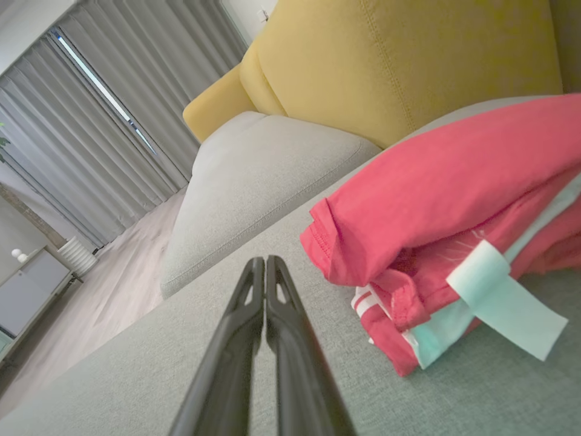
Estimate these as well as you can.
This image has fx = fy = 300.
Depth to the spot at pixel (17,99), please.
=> From the look of it, the spot at pixel (17,99) is 2.91 m from the camera.
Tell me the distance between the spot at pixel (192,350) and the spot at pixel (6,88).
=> distance from the spot at pixel (192,350) to the spot at pixel (6,88) is roughly 4.15 m
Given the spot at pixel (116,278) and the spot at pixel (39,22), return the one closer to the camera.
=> Between the spot at pixel (116,278) and the spot at pixel (39,22), the one closer to the camera is the spot at pixel (116,278).
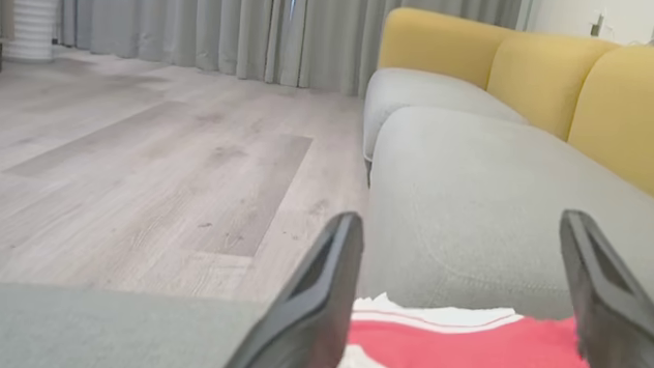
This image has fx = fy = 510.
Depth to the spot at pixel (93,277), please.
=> From the look of it, the spot at pixel (93,277) is 1.10 m from the camera.
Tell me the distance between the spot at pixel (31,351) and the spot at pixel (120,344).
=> distance from the spot at pixel (31,351) to the spot at pixel (120,344) is roughly 0.04 m
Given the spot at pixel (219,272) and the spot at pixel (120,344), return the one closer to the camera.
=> Between the spot at pixel (219,272) and the spot at pixel (120,344), the one closer to the camera is the spot at pixel (120,344).
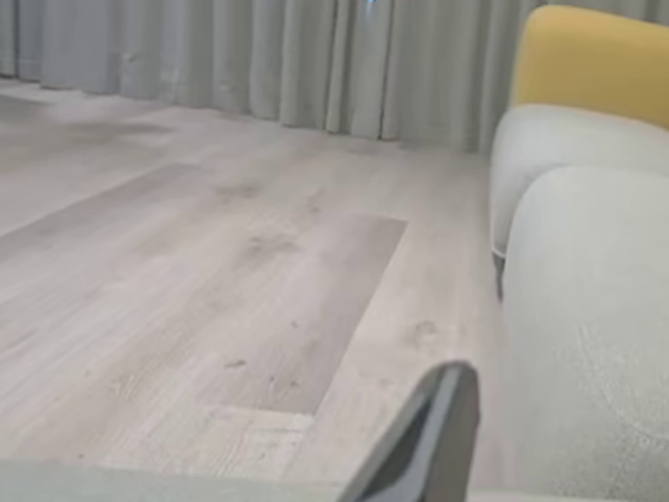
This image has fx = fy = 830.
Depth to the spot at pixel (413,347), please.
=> From the look of it, the spot at pixel (413,347) is 1.49 m from the camera.
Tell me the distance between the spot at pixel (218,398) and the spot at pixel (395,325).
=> distance from the spot at pixel (218,398) to the spot at pixel (395,325) is roughly 0.42 m
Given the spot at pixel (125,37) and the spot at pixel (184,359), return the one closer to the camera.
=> Between the spot at pixel (125,37) and the spot at pixel (184,359), the one closer to the camera is the spot at pixel (184,359).
